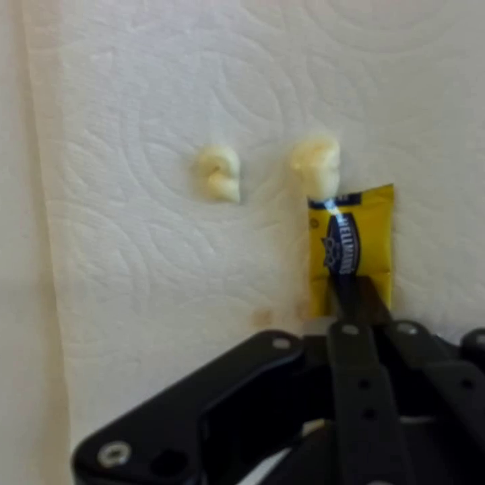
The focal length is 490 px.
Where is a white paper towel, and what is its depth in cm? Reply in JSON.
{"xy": [480, 96], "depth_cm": 14.2}
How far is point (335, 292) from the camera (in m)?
0.154
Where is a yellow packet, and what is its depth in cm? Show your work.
Pixel: (351, 217)
Opposite edges: (309, 251), (390, 250)
Apparent span = √((390 - 309)² + (251 - 250)²) = 81 px
Physical span ≈ 2.7 cm
Depth = focal length · physical span / apparent span = 490 · 2.7 / 81 = 16.3 cm
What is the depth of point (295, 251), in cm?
17.0
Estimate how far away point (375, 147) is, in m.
0.155
